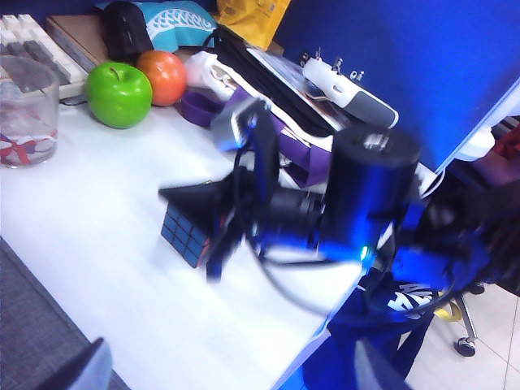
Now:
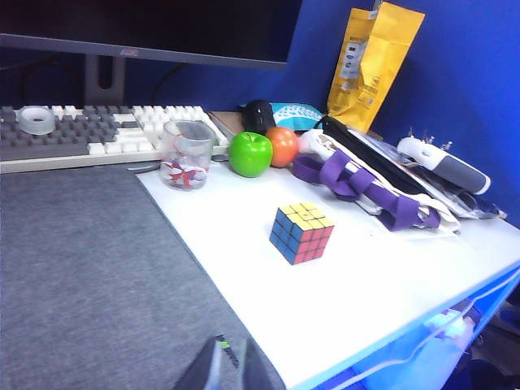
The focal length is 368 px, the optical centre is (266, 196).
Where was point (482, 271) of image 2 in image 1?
hidden
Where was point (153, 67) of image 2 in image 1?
out of view
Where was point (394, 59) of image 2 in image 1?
out of view
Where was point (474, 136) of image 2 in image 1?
[383, 57]
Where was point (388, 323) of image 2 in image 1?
[309, 323]
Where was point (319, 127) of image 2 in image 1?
[211, 44]
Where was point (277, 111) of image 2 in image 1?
[151, 19]
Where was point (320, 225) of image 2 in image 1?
hidden
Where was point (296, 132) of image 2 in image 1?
[180, 51]
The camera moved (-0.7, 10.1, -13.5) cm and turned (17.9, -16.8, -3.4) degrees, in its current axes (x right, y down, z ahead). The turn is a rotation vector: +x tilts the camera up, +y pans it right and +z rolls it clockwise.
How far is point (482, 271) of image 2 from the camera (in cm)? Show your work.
In image 1: hidden, so can't triangulate
Estimated depth ~ 58.5 cm
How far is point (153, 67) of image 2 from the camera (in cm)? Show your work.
In image 1: out of view, so can't triangulate
Estimated depth ~ 70.5 cm
